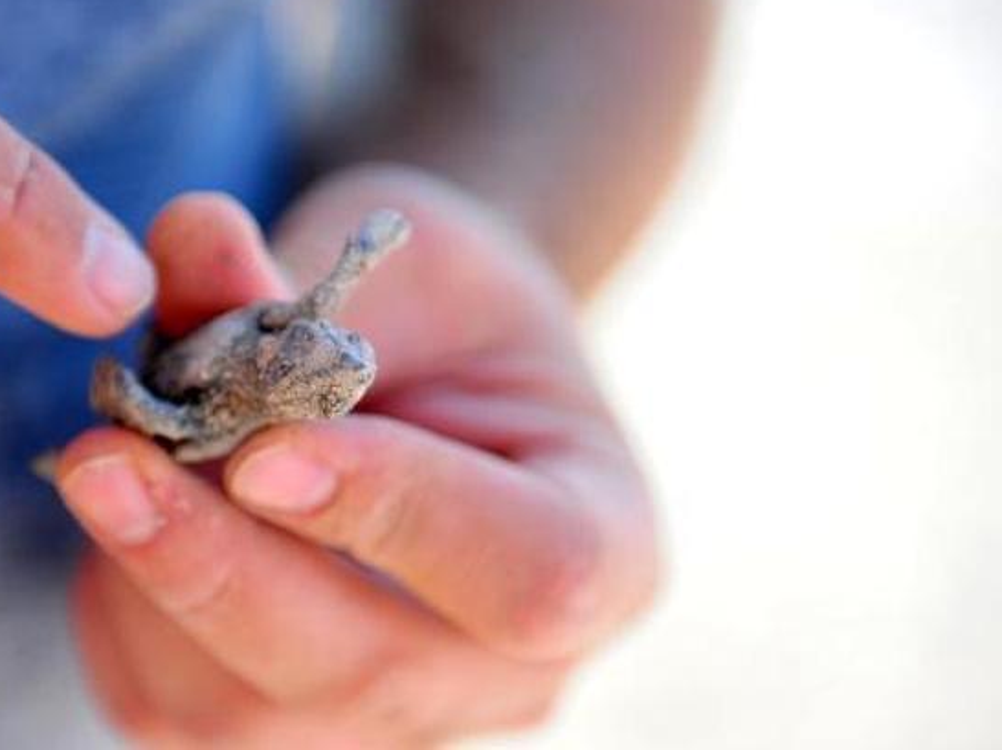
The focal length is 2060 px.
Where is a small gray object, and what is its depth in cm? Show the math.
Position in the image: (256, 363)
Edges: (127, 426), (406, 239)
Apparent size = sqrt((406 - 127)^2 + (426 - 239)^2) = 336 px
Physical size ≈ 4.0 cm
Distance from the camera = focal length * physical size / apparent size = 2060 * 4.0 / 336 = 24.5 cm
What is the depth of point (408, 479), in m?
0.253
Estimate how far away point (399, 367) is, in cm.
28.7
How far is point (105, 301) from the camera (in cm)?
23.4
